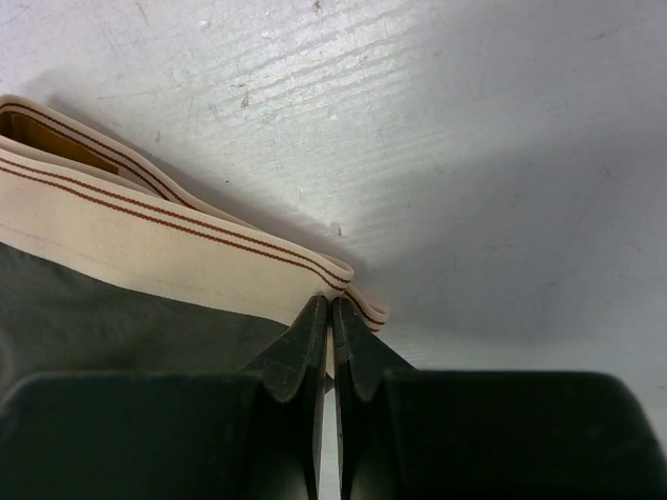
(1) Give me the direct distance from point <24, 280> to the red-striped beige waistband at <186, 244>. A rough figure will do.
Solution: approximately 94 mm
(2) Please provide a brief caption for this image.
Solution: Black gripper at the edge of striped fabric
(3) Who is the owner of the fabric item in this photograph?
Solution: The photograph does not reveal who owns the fabric item.
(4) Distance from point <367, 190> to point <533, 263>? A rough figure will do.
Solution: approximately 58 mm
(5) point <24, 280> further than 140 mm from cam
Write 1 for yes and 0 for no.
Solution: 1
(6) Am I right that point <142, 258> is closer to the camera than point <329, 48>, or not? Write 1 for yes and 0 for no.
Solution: 0
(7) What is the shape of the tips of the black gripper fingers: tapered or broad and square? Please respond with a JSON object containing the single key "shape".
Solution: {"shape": "tapered"}
